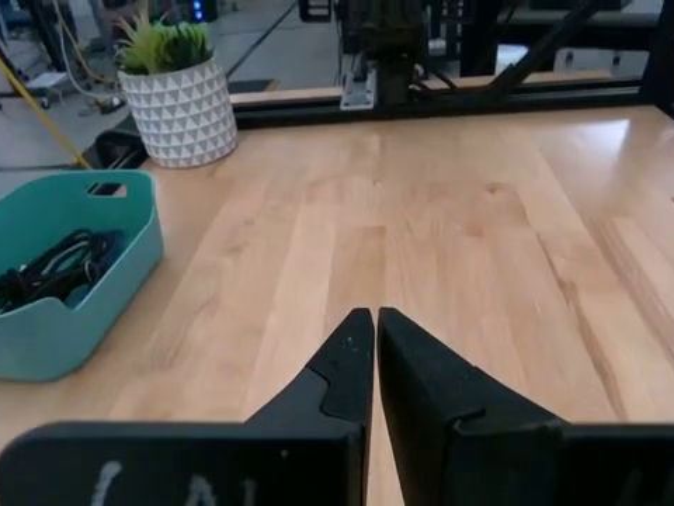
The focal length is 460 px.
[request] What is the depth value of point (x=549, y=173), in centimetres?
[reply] 50.9
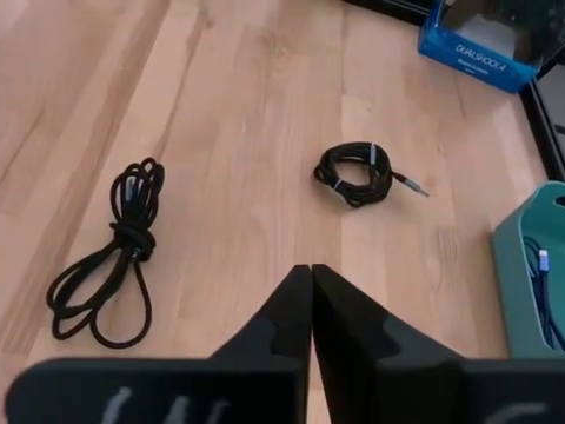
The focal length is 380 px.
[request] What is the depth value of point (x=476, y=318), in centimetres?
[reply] 37.7
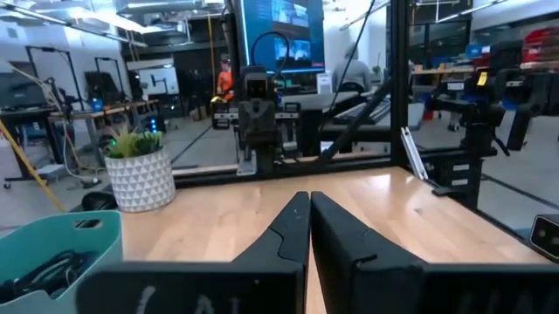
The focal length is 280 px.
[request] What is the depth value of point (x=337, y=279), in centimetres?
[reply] 6.9
